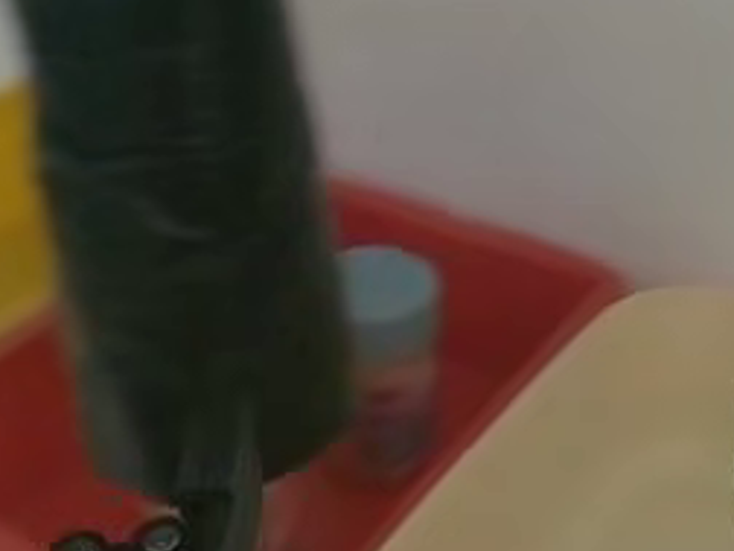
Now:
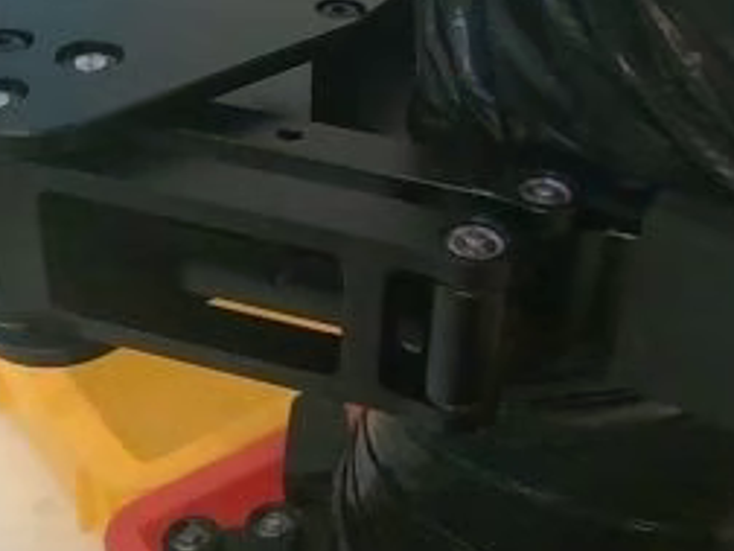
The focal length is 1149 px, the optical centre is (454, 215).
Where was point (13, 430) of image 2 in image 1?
out of view
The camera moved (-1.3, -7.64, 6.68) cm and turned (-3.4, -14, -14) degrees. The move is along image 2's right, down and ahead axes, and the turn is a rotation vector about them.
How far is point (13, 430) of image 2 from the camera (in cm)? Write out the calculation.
In image 1: out of view, so can't triangulate
Depth by eye ≈ 44.6 cm
